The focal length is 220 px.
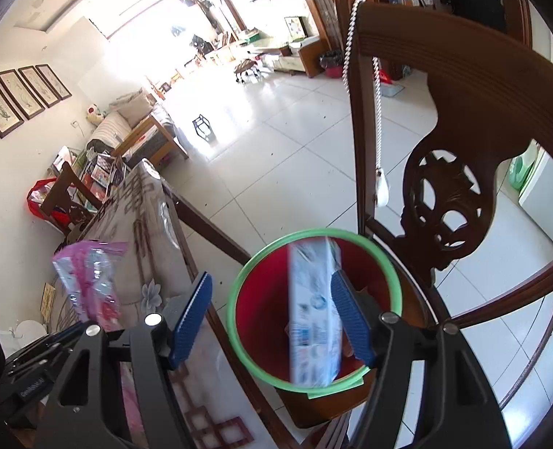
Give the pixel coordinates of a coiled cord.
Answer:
(378, 118)

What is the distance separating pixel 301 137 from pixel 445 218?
139.4 centimetres

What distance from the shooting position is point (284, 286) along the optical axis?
416mm

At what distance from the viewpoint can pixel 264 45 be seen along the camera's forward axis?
223.2 cm

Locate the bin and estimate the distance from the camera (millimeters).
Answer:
(237, 338), 285 millimeters

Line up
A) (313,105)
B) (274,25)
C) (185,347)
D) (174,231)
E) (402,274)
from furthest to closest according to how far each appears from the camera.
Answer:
1. (274,25)
2. (313,105)
3. (402,274)
4. (174,231)
5. (185,347)

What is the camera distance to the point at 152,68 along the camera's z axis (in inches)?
131.36

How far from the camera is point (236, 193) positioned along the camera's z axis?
1477mm

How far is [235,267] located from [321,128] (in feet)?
3.70

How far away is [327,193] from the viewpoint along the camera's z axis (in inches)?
47.06

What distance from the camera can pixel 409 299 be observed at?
448 mm

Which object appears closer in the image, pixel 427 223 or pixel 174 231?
pixel 427 223

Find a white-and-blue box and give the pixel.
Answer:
(314, 316)

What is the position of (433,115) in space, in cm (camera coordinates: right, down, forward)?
(114.1, -77.2, 117.3)

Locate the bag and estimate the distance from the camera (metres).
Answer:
(90, 280), 0.128 metres

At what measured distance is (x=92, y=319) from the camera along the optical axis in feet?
0.41

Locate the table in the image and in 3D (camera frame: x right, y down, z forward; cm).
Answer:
(143, 250), at (-24.8, 5.1, 36.3)

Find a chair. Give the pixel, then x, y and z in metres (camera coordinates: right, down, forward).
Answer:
(448, 192), at (0.230, -0.040, 0.231)

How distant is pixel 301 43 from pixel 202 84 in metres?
2.58

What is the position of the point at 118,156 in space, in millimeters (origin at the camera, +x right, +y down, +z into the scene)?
(-1466, -625, 1629)

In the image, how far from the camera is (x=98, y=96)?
2.18m

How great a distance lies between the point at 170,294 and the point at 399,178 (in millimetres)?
1182

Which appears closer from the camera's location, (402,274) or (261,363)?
(261,363)
